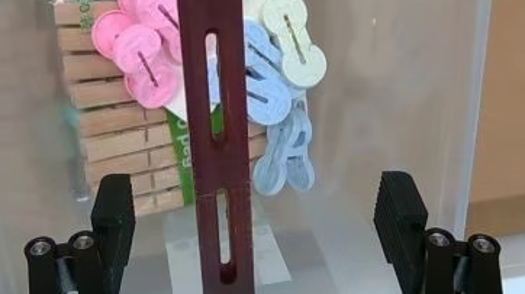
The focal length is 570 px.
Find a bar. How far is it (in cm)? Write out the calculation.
Pixel: (208, 3)
Endpoints: (182, 50), (242, 46)
Apparent size = √((242 − 182)² + (50 − 46)²) = 60 px
True size ≈ 1.7 cm
Distance from the camera = focal length × true size ÷ apparent size = 570 × 1.7 ÷ 60 = 16.1 cm
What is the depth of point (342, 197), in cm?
39.6
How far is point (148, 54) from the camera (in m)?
0.280
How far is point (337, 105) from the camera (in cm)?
36.9
